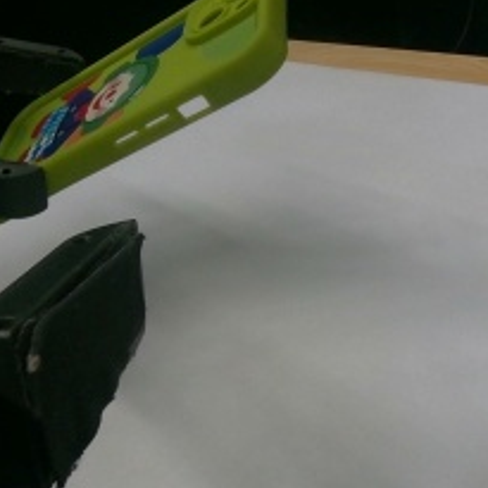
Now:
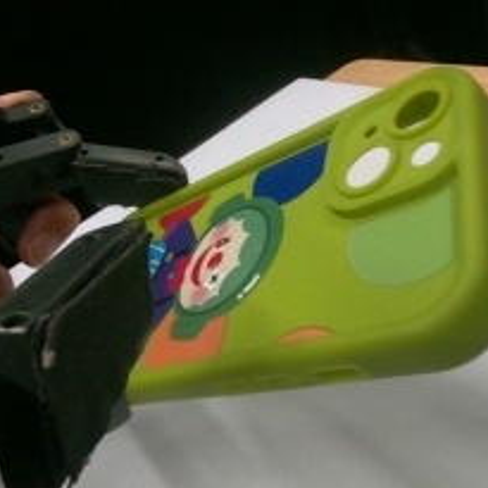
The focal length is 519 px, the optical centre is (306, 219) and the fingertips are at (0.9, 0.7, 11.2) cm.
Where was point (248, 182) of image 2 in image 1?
[132, 55]
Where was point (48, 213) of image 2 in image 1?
out of view
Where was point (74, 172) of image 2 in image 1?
out of view
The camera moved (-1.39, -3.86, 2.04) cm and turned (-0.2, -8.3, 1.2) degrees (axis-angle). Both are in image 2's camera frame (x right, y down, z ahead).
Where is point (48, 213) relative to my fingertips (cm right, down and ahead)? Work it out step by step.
In image 1: out of view, so can't triangulate
Depth: about 19.6 cm
Right of the camera = (x - centre x) * depth / focal length = (48 - 306) * 19.6 / 519 = -9.7 cm
Down from the camera = (y - centre y) * depth / focal length = (213 - 219) * 19.6 / 519 = -0.2 cm
Offset = (right, down, depth) - fingertips = (-9.7, -0.2, 19.6) - (0.9, 0.7, 11.2) = (-10.6, -0.9, 8.4) cm
Between the fingers? no
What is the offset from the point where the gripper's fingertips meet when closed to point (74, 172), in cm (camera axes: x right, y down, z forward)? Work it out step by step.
In image 1: out of view, so can't triangulate
Depth: about 18.9 cm
Right of the camera = (x - centre x) * depth / focal length = (74 - 306) * 18.9 / 519 = -8.4 cm
Down from the camera = (y - centre y) * depth / focal length = (172 - 219) * 18.9 / 519 = -1.7 cm
Offset = (right, down, depth) - fingertips = (-8.4, -1.7, 18.9) - (0.9, 0.7, 11.2) = (-9.3, -2.4, 7.7) cm
Between the fingers? no
